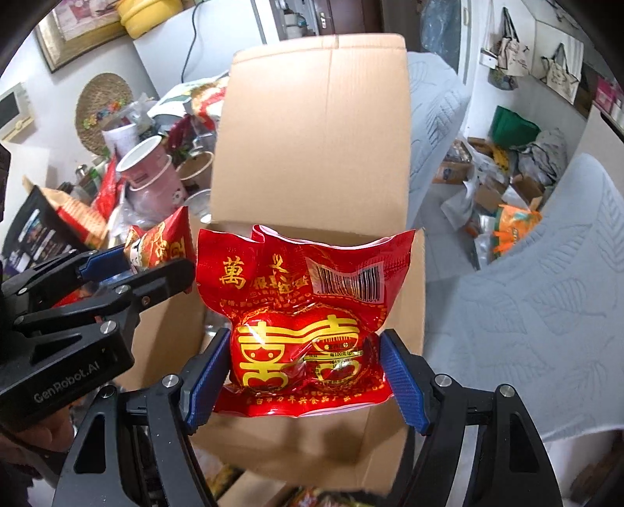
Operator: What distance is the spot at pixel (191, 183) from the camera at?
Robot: about 38.7 cm
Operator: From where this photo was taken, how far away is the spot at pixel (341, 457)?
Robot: about 20.2 cm
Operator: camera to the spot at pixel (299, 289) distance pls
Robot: about 9.4 cm
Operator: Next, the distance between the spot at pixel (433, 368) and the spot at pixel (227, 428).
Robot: about 43.9 cm
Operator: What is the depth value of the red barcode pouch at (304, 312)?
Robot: about 9.6 cm
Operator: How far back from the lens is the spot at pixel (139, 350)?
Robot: about 19.7 cm
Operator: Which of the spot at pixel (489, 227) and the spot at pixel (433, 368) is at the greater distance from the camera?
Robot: the spot at pixel (489, 227)
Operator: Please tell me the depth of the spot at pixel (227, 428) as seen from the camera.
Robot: about 22.8 cm
